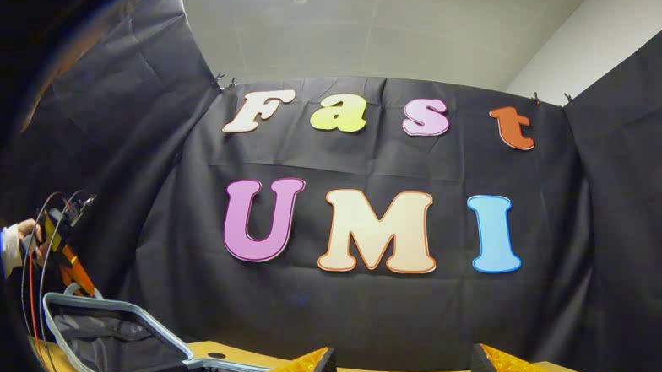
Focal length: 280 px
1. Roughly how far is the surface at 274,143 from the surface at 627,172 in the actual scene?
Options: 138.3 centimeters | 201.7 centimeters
138.3 centimeters
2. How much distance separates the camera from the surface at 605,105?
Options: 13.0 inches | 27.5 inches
27.5 inches
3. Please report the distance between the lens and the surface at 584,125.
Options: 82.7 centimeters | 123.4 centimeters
82.7 centimeters
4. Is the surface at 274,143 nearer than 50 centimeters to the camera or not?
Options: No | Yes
No
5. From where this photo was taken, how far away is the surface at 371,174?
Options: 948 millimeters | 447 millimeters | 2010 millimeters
948 millimeters
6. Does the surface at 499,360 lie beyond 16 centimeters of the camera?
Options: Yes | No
No
